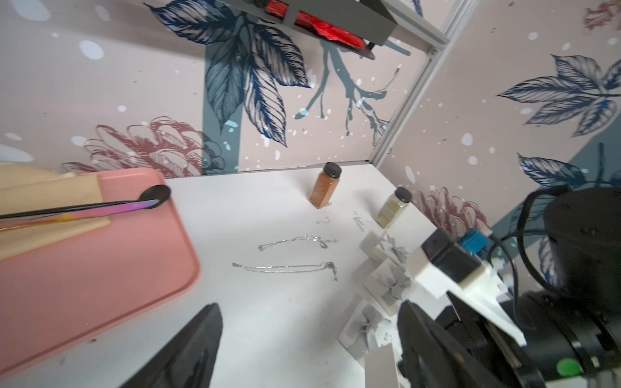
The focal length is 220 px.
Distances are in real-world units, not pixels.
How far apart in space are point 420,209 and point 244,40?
731 mm

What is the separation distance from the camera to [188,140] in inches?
18.14

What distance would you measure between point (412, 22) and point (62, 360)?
0.82 meters

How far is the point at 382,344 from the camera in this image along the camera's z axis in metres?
0.33

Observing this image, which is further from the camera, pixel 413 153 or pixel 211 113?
pixel 413 153

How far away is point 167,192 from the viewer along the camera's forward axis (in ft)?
1.30

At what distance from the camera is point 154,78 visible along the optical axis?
369 millimetres

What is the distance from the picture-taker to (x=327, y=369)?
0.30m

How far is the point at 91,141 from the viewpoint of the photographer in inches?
14.58

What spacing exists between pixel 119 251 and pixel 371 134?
0.76m

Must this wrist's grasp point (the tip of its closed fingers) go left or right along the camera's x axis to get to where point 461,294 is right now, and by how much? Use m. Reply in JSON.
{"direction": "right", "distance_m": 0.123}

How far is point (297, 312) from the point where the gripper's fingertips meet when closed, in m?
0.28

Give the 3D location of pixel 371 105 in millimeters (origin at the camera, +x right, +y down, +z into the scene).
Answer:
(205, -258, 715)

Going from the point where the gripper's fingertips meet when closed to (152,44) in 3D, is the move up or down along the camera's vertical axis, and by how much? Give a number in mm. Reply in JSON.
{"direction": "up", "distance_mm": 264}

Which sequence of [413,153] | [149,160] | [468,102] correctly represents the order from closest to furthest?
[149,160] → [468,102] → [413,153]

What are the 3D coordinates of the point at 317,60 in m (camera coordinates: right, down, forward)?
(0.019, -0.287, 0.517)

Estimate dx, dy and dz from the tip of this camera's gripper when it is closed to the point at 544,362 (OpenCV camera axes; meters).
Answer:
(0.181, 0.074, 0.072)

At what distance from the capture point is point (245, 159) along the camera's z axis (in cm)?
56.9

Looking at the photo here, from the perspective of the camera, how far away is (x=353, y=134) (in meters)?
0.76

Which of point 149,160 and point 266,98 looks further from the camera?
point 266,98

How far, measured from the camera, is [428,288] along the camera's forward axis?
181mm

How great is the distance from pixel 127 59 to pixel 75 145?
16.3 cm

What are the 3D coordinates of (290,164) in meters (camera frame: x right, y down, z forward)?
(-0.057, -0.073, 0.675)

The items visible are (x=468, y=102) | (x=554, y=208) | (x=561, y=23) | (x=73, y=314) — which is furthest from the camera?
(x=468, y=102)

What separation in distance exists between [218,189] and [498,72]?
0.77 m

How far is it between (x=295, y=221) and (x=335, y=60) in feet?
1.26
